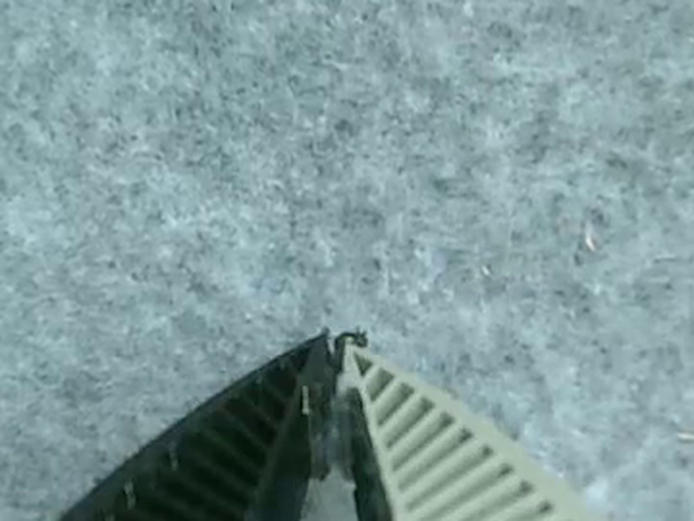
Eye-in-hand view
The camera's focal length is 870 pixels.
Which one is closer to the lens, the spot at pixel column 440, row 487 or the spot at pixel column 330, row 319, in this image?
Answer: spot at pixel column 440, row 487
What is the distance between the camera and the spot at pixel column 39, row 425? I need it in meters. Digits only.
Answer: 0.136
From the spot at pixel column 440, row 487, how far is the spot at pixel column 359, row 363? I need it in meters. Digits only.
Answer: 0.029
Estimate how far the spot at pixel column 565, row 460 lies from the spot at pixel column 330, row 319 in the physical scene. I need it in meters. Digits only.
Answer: 0.040
